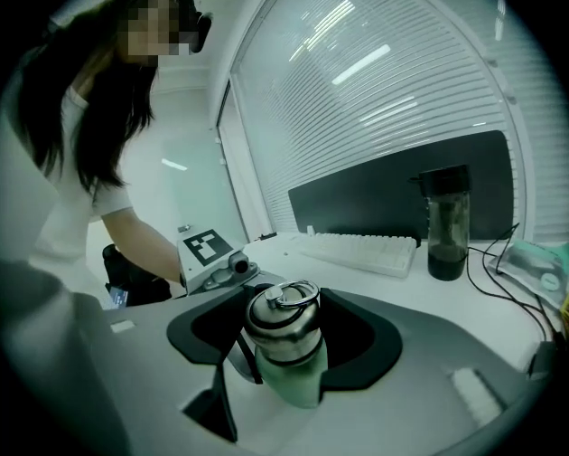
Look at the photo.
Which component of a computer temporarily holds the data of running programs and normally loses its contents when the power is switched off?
Random-access memory (RAM)
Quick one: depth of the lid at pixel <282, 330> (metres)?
0.07 meters
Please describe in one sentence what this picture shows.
A wide-angle view shows dark gripper jaws around a green container with a metallic top at a white desk, while a person with long dark hair holds a device bearing a black-and-white square marker.
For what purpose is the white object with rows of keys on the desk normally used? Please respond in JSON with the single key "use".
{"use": "Typing text and entering commands into a computer"}
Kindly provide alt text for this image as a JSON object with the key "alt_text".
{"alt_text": "Fisheye view of a gripper at a metal-topped green container on a white desk, with a person and window blinds behind"}
